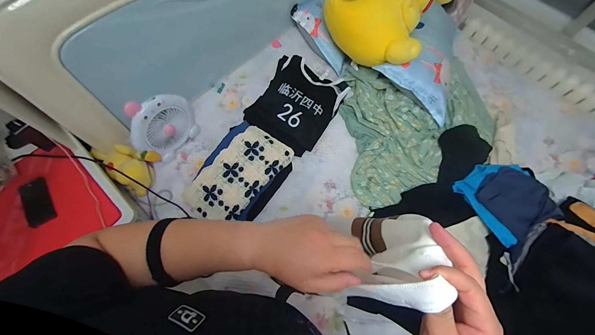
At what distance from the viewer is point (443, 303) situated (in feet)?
0.869

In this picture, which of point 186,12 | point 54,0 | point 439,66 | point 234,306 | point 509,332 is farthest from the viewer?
point 439,66

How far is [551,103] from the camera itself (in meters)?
1.481

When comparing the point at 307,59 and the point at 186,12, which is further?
the point at 307,59

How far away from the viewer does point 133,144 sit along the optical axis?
1.018 metres

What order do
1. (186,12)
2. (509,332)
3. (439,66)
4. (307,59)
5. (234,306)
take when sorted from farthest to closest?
(307,59) → (439,66) → (186,12) → (509,332) → (234,306)

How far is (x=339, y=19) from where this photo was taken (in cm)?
115.9

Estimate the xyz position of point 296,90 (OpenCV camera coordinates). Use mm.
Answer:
(-8, -357, 1254)

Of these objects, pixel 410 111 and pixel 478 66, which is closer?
pixel 410 111

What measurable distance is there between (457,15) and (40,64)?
1951 mm

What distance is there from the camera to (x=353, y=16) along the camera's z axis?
1.127 meters

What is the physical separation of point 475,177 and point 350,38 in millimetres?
788

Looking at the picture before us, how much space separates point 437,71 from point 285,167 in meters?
0.778

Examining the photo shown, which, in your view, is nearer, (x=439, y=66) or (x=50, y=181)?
(x=50, y=181)

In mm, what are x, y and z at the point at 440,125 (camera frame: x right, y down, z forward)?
(655, -193, 1280)

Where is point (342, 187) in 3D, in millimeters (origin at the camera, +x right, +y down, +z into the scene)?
(190, 86, 1190)

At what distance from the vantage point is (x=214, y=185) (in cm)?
103.3

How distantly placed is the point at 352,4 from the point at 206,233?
3.577ft

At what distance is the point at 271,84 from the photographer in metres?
1.294

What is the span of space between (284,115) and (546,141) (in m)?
1.292

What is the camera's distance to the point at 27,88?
83.7 cm

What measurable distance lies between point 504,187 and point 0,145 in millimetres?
1800

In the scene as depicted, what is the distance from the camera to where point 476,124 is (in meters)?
1.319
